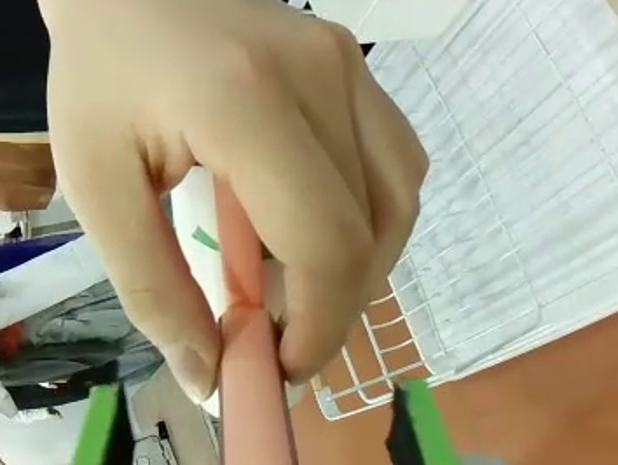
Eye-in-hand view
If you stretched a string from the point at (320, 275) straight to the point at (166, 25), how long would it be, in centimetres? 8
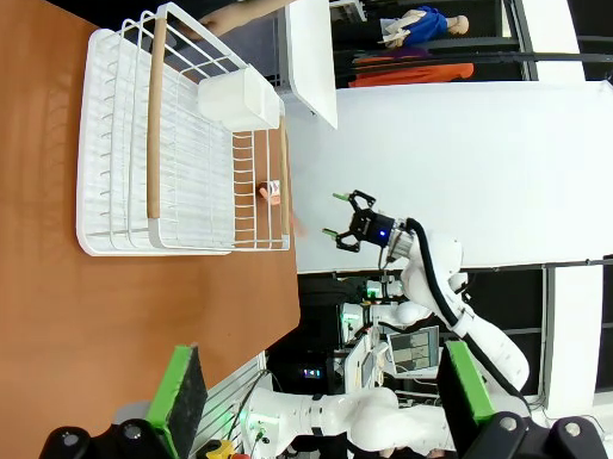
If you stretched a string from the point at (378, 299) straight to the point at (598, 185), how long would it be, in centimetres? 141
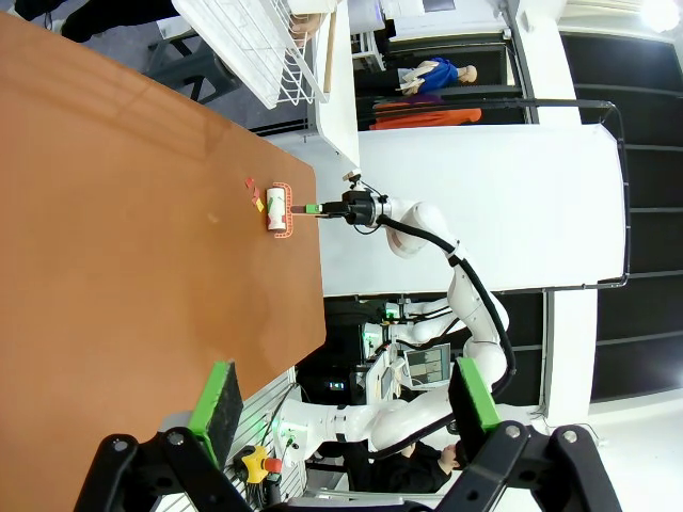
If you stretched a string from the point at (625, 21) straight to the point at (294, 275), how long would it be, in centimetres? 423
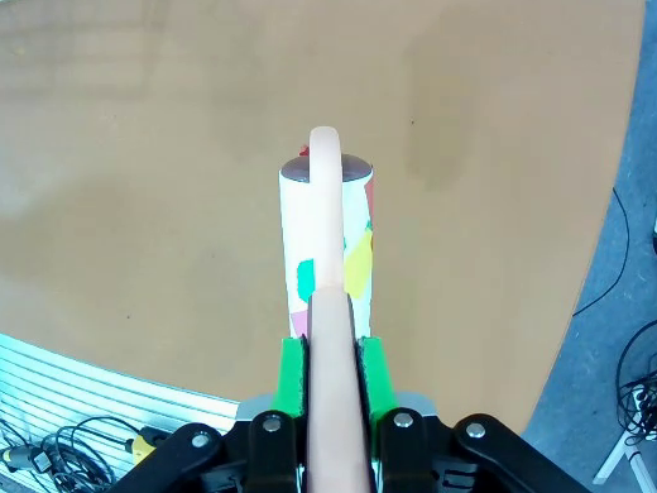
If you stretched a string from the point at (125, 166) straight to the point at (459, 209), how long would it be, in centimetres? 33
